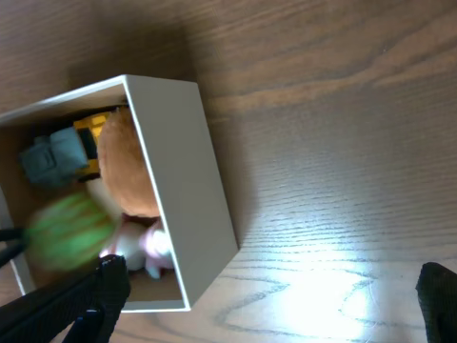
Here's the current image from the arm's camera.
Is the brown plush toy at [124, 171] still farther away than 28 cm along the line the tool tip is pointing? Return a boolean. false
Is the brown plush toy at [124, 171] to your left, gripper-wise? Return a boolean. true
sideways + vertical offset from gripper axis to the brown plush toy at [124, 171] 12.2 cm to the left, 3.6 cm down
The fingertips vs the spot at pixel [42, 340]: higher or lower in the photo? higher
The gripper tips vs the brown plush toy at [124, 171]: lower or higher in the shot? lower
